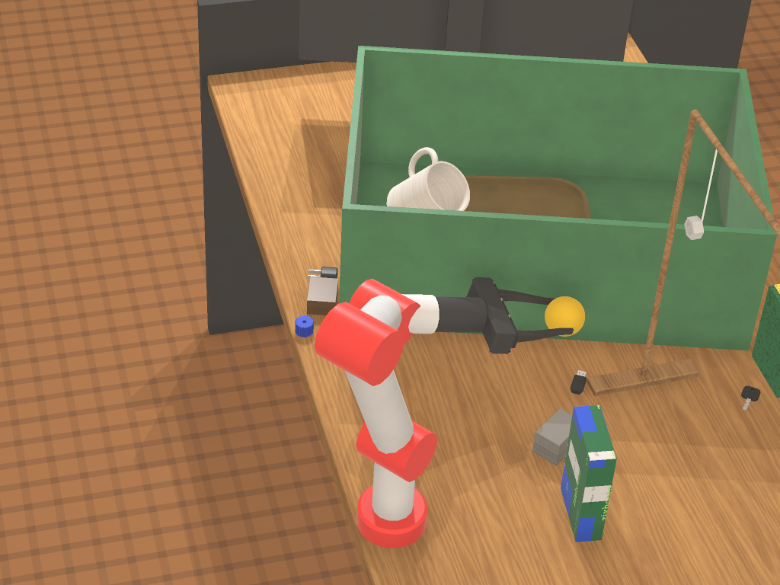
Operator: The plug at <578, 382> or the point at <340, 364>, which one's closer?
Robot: the point at <340, 364>
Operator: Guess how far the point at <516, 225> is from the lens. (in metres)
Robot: 2.47 metres
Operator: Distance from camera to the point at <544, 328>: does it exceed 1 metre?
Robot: yep
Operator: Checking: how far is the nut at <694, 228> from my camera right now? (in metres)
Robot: 2.27 metres
